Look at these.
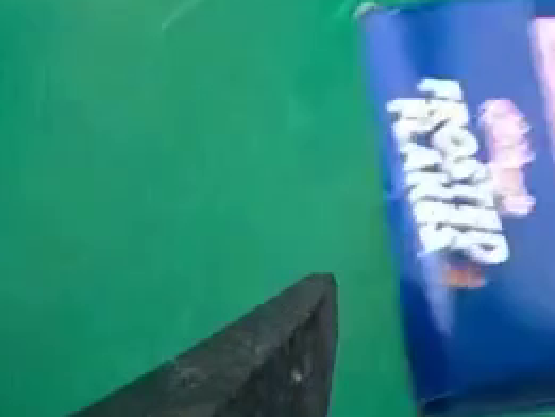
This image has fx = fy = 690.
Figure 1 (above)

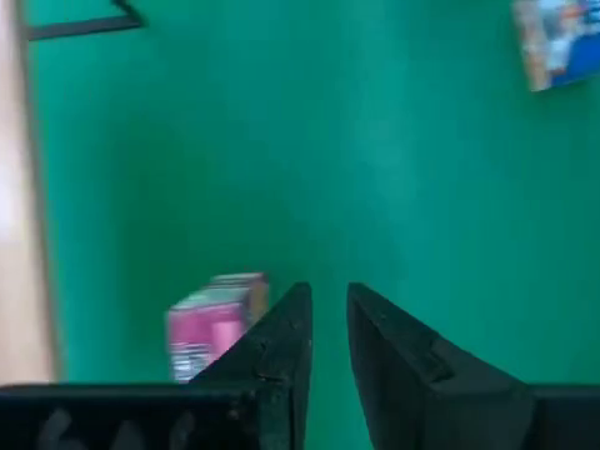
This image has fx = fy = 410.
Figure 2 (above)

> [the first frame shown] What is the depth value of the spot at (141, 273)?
246 millimetres
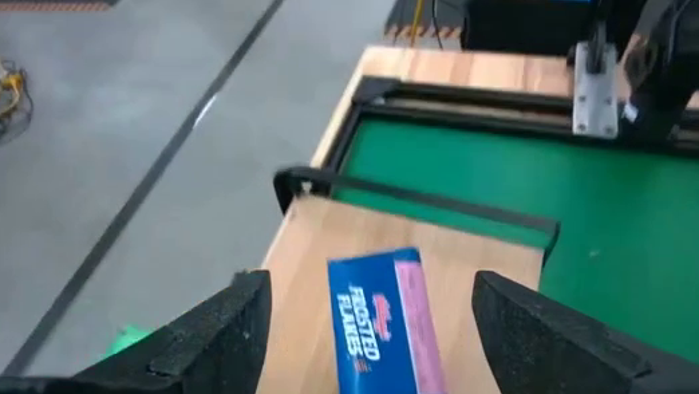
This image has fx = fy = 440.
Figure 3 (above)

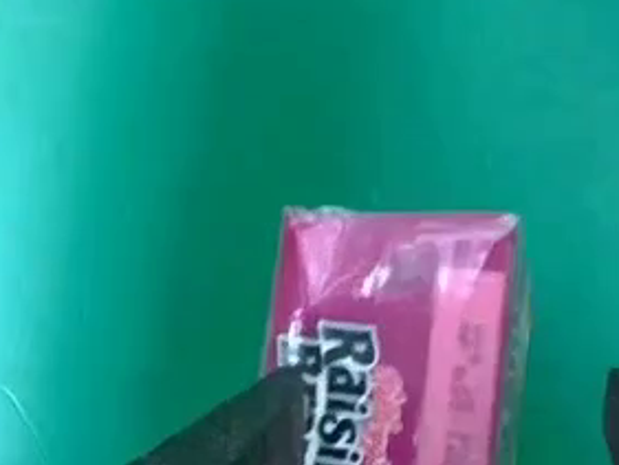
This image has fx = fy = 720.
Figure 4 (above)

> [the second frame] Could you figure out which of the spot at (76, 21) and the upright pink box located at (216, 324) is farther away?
the spot at (76, 21)
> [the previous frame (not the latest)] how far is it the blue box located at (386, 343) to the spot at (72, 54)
2970 millimetres
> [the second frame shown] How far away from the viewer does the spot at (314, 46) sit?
336 millimetres
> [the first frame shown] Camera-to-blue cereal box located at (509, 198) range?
104 millimetres
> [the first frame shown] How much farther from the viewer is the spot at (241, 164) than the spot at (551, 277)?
148 millimetres
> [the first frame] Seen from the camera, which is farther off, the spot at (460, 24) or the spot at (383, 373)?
the spot at (383, 373)
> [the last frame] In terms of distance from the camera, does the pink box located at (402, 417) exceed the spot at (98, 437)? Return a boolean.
false
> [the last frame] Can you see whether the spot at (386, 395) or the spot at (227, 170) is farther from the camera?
the spot at (227, 170)
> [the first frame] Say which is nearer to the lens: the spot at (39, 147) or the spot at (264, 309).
the spot at (264, 309)
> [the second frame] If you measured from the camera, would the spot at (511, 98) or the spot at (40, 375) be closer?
the spot at (40, 375)
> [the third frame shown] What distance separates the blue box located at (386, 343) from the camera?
166 millimetres
